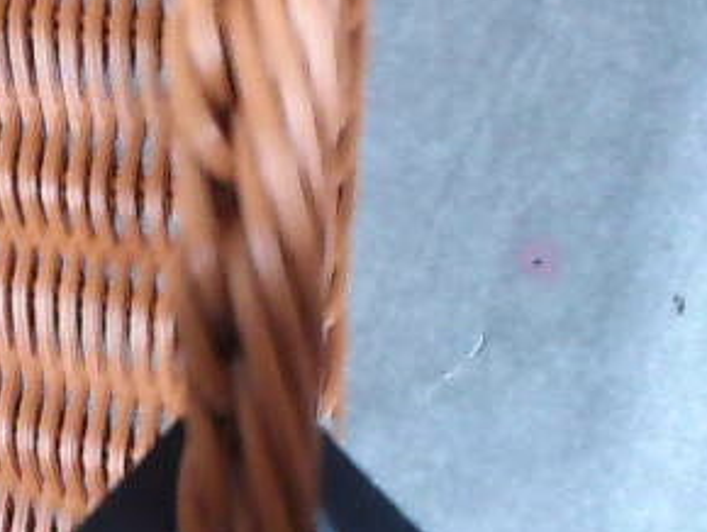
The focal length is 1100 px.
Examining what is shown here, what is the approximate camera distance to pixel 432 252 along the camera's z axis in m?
0.295

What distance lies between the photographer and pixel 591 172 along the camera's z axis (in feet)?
0.960

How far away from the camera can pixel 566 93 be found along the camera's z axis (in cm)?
29.1

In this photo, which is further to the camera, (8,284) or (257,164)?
(8,284)

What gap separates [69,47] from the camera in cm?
17.8

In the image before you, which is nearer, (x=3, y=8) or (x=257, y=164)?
(x=257, y=164)

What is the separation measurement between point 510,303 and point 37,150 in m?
0.151

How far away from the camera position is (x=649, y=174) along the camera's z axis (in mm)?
292

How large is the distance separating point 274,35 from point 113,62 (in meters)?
0.089

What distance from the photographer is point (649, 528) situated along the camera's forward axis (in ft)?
0.989

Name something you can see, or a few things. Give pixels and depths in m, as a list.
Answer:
- wicker basket [252, 89]: 0.093 m

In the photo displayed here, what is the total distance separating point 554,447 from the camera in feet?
0.984

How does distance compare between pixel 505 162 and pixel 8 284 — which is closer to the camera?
pixel 8 284

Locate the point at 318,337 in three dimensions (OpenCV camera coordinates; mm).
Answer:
(-3, 6, 99)

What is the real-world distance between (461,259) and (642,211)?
0.048 meters

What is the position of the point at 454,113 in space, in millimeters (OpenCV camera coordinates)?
(27, -40, 291)

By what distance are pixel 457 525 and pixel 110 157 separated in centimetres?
16.8

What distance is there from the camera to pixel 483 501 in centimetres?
30.2
